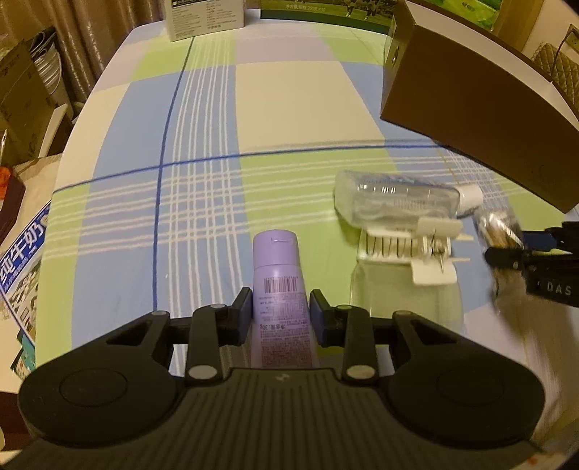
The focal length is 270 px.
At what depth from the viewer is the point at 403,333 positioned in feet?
0.25

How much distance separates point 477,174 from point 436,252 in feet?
0.58

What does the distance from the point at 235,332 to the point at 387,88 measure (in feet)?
0.92

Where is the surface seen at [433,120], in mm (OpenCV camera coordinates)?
(159, -115, 236)

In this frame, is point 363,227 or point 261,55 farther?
point 261,55

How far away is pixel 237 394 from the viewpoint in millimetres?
52

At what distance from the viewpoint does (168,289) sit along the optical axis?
0.552ft

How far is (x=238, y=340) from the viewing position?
0.321 ft

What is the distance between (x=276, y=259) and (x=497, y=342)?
194 mm

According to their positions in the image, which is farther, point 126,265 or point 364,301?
point 126,265

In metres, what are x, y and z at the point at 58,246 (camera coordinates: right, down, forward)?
(-0.194, 0.014, 0.174)

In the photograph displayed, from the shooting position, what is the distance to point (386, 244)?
161mm

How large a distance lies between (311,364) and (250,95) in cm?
26.5

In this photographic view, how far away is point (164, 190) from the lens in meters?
0.20

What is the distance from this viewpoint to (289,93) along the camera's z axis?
27.4 centimetres

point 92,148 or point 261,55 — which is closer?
point 92,148

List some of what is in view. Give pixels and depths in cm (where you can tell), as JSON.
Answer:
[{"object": "printed leaflet", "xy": [21, 274]}, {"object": "clear flat bottle", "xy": [397, 198]}, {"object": "white product carton", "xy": [207, 16], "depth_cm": 32.4}, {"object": "purple tube", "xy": [278, 282], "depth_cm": 13.7}]

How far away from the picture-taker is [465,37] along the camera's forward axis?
17.2 centimetres
